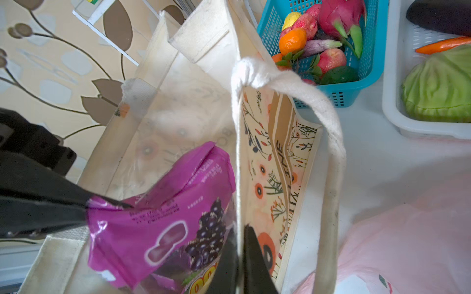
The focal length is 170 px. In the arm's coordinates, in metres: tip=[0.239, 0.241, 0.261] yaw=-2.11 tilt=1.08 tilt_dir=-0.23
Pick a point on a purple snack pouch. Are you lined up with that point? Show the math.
Purple snack pouch: pixel (165, 221)
Spot straight below the gripper: (310, 242)
Error right in the picture ~ -0.080 m
Error up in the picture ~ 0.013 m
Picture right, in the arm's axes = (cos(yaw), sin(yaw)) = (cos(-2.11), sin(-2.11)) = (-0.513, -0.858)
Picture up, in the arm's axes = (-sin(yaw), cos(yaw)) = (0.858, -0.513)
Move = error right * picture right + error up * picture up = -0.080 * (-0.513, -0.858) + 0.013 * (0.858, -0.513) = (0.052, 0.062) m
Target = tip + move = (0.239, 0.241) + (0.052, 0.062) = (0.291, 0.303) m
Length of the move = sqrt(0.052**2 + 0.062**2) = 0.081 m
Lined up (within 0.02 m)? 0.081 >= 0.02, so no
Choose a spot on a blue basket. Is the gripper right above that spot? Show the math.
Blue basket: pixel (369, 64)
Spot straight below the gripper: (310, 242)
Error right in the picture ~ 0.153 m
Error up in the picture ~ 0.231 m
Picture right, in the arm's axes = (cos(yaw), sin(yaw)) = (cos(-2.11), sin(-2.11)) = (-0.513, -0.858)
Picture up, in the arm's axes = (-sin(yaw), cos(yaw)) = (0.858, -0.513)
Move = error right * picture right + error up * picture up = 0.153 * (-0.513, -0.858) + 0.231 * (0.858, -0.513) = (0.120, -0.250) m
Target = tip + move = (0.239, 0.241) + (0.120, -0.250) = (0.359, -0.009) m
Length of the move = sqrt(0.120**2 + (-0.250)**2) = 0.277 m
Lined up (within 0.02 m)? 0.277 >= 0.02, so no
